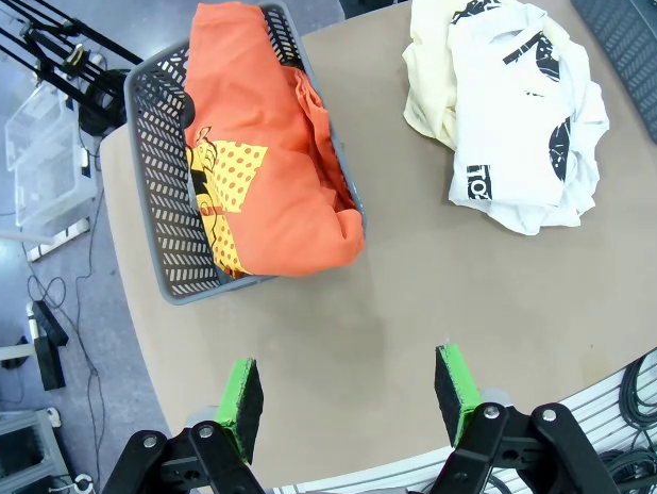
The camera is separated from the point at (195, 29) by 0.38 m.
distance from the point at (318, 439) to the point at (430, 477) is roughly 0.25 m
From the viewpoint of this photo, the point at (318, 439) is 0.46 m away.
The estimated depth of the point at (565, 84) from the camera is 0.36 m.
